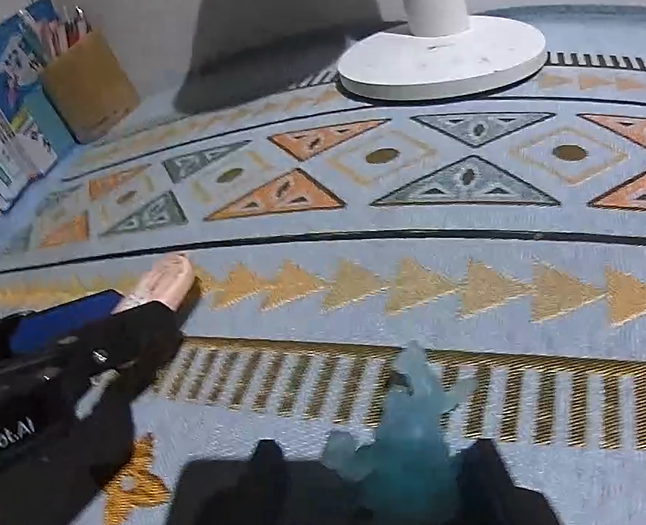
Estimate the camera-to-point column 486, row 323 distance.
149 mm

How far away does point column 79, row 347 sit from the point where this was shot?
131 mm

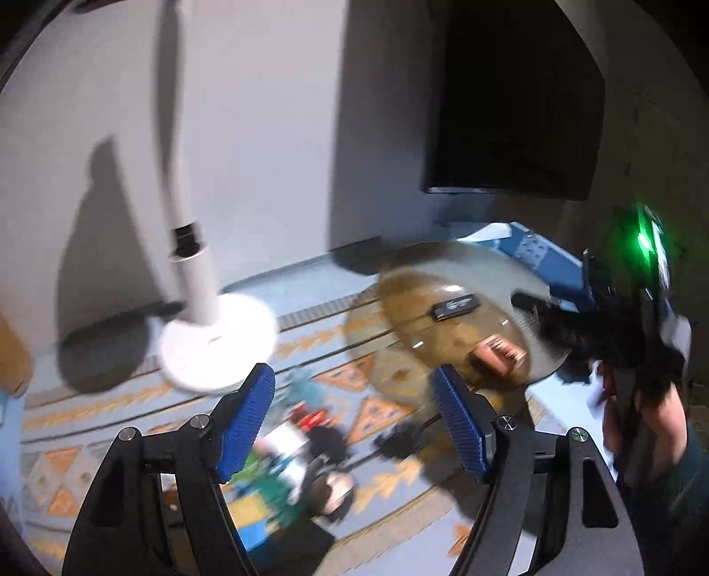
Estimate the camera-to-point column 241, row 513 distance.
143 mm

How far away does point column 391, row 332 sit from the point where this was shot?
354 mm

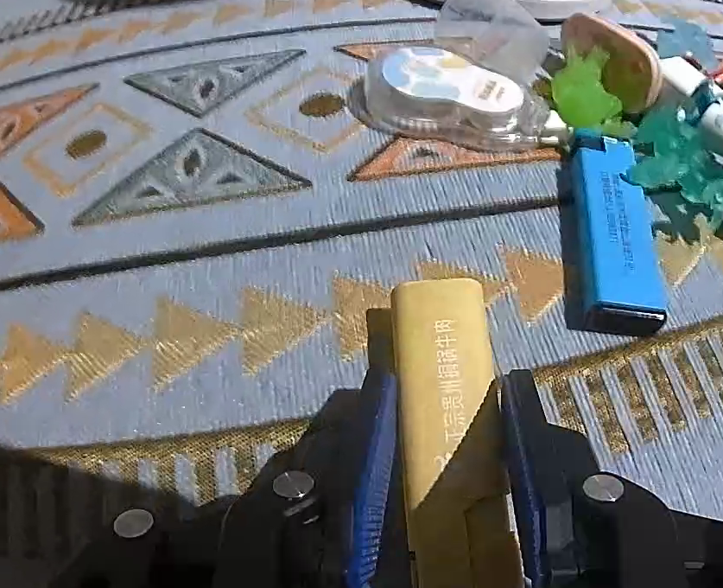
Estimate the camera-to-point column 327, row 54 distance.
222 mm

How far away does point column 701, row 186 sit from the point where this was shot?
156 mm

